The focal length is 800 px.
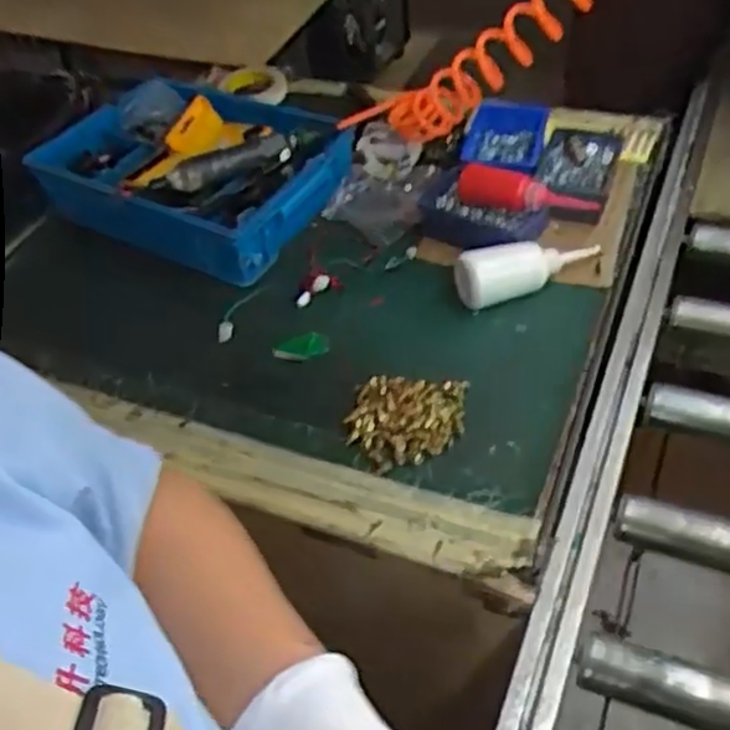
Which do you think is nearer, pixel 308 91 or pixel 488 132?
pixel 488 132

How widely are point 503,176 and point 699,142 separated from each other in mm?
393

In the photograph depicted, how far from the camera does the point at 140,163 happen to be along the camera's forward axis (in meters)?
1.128

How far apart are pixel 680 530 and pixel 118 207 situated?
764mm

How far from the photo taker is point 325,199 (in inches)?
43.15

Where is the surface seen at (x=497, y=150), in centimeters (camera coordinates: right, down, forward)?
(18.7, -30.2, 112.9)

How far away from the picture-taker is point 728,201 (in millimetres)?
1176

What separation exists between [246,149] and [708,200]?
2.230 feet

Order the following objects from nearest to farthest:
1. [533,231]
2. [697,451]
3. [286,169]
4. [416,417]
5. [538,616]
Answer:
1. [538,616]
2. [416,417]
3. [533,231]
4. [286,169]
5. [697,451]

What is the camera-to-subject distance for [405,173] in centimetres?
109.7

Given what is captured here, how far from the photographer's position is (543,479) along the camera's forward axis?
0.738 meters

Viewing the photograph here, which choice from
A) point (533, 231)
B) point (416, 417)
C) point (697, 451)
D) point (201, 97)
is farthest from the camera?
point (697, 451)

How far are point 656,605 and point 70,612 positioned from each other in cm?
138.5

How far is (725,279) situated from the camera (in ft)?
3.661

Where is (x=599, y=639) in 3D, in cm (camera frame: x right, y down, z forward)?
(19.6, 23.0, 67.1)

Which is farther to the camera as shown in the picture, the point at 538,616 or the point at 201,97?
the point at 201,97

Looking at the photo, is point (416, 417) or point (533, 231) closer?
point (416, 417)

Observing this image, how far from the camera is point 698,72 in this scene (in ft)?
4.241

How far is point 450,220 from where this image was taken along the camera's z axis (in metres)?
0.993

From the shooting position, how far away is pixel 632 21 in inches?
49.77

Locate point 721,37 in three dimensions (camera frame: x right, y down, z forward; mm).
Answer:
(556, -510, 1246)

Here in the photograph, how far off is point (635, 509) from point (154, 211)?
2.165 feet

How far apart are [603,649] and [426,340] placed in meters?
0.385
